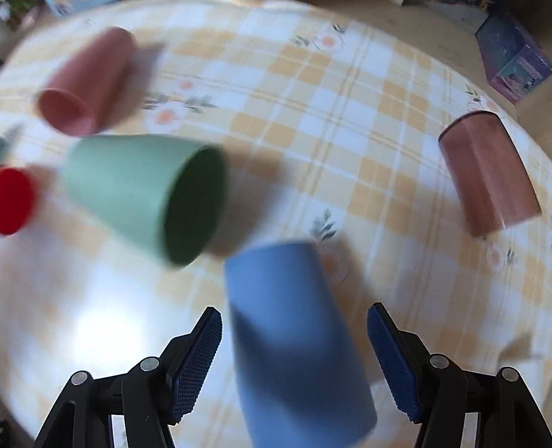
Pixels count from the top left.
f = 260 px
Give me the range from the camera to the spot at pixel <408, 236>. [inches] Digits only.
6.9
I need to know: is the blue cup at <296, 352> nearer the camera than the spot at pixel <123, 392> is?
No
I'd like the distance from the camera to the spot at pixel <476, 234>. [inches] Digits only.
6.9
Say how far the brownish translucent cup at <489, 178> is from the green cup at <144, 195>. [inches] Digits only.
8.6
Distance, the blue cup at <296, 352> to the checked table at <381, 136>? [inches] Digits only.
6.9
How far back from the lens is the checked table at <381, 136>? [inches] Digits only.
7.7
The green cup at <144, 195> is less than 8 inches from camera, true?
Yes
whats closer to the camera the spot at pixel <308, 374> or the spot at pixel <424, 247>
spot at pixel <308, 374>
